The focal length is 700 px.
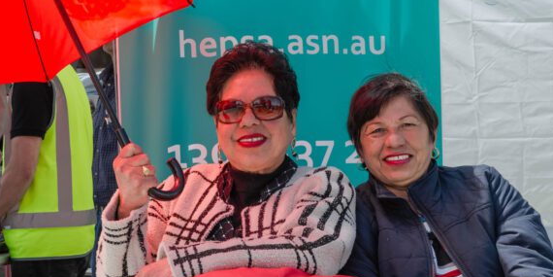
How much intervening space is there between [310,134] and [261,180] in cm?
92

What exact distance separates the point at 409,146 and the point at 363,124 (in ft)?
0.59

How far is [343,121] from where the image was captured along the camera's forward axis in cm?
320

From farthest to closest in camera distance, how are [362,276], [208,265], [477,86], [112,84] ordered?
1. [112,84]
2. [477,86]
3. [362,276]
4. [208,265]

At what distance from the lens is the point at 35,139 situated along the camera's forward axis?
10.6ft

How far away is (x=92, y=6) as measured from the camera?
2.33 meters

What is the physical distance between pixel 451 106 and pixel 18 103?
1.97 m

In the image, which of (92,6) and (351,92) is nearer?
(92,6)

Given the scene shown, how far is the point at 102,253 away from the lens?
6.92 ft

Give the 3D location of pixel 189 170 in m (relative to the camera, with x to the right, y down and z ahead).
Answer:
(-0.29, 0.11, 2.38)

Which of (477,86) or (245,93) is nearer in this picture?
(245,93)

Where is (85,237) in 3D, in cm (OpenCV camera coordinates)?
(-93, 49, 344)

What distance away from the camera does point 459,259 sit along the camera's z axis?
7.19ft

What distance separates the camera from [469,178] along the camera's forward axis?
239 centimetres

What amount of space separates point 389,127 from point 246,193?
55 cm

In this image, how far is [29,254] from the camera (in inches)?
129

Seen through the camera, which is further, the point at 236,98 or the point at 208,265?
the point at 236,98

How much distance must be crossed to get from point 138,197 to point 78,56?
597mm

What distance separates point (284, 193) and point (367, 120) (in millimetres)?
446

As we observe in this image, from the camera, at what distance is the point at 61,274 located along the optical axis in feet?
11.1

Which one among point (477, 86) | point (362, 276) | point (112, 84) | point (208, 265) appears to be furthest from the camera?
point (112, 84)

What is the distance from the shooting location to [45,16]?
91.5 inches

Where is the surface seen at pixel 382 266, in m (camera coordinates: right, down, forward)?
(0.34, 0.41, 2.23)
